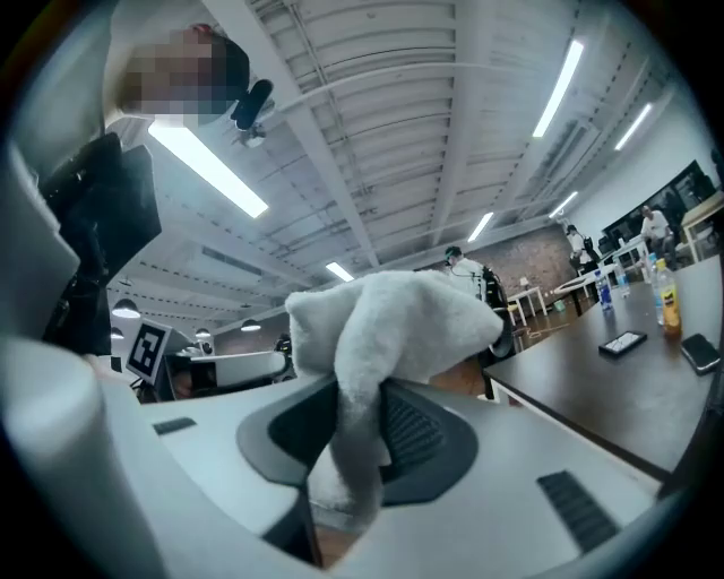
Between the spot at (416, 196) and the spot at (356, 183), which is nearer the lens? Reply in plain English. Of the two, the spot at (356, 183) and the spot at (416, 196), the one nearest the camera is the spot at (356, 183).
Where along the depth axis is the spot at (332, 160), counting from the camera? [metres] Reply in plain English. The camera sees the spot at (332, 160) at a depth of 1.43m.
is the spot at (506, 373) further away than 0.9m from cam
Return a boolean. False
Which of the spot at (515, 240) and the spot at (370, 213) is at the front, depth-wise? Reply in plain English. In this photo, of the spot at (515, 240) and the spot at (370, 213), the one closer to the camera is the spot at (370, 213).
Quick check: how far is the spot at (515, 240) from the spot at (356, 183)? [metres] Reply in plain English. Measured in 3D, the distance from the spot at (515, 240) to the spot at (356, 183) is 5.04m.
